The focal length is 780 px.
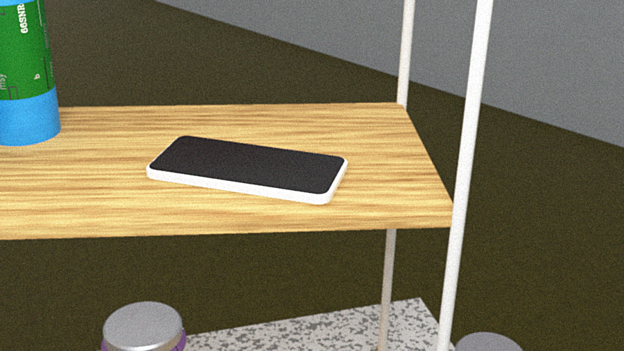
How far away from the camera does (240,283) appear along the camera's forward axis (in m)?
2.124

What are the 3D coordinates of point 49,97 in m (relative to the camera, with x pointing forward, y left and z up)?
(0.638, 0.214, 0.063)

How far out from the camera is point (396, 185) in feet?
1.930

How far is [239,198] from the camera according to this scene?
0.565 m

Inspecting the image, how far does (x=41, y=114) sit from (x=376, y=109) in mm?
292

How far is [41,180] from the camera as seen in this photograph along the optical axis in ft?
1.916

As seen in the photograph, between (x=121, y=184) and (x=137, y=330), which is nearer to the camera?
(x=121, y=184)

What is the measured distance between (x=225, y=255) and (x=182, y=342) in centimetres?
151.4

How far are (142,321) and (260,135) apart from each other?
221 mm

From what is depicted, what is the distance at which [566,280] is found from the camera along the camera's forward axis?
7.127 ft

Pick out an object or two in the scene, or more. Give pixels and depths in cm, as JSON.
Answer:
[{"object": "phone", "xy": [249, 169], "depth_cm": 58.9}]

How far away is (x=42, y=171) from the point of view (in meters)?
0.596

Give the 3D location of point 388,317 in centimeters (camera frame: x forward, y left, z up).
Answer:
(84.9, -8.3, -15.4)

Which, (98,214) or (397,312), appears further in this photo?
(397,312)

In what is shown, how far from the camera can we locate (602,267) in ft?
7.333

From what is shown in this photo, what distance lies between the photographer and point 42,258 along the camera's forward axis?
221.5 cm

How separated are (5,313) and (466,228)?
133.5cm

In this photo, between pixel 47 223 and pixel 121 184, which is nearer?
pixel 47 223
